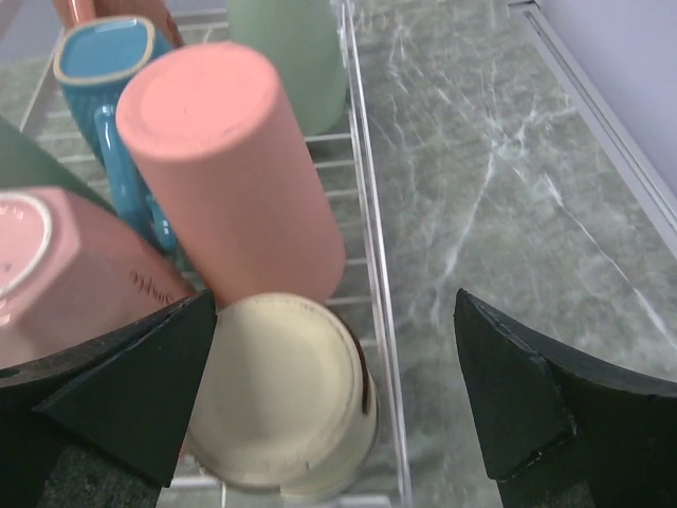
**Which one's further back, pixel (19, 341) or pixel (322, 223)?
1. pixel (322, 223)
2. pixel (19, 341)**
1

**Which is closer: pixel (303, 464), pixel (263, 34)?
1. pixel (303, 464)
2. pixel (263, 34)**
1

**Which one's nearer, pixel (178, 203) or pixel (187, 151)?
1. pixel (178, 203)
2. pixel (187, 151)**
2

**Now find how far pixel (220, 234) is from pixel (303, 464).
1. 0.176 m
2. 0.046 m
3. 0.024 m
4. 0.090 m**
4

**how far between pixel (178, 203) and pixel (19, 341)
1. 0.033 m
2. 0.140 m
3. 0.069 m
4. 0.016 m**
3

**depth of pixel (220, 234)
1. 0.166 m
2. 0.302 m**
1

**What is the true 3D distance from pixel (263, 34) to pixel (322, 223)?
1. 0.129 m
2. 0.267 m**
1

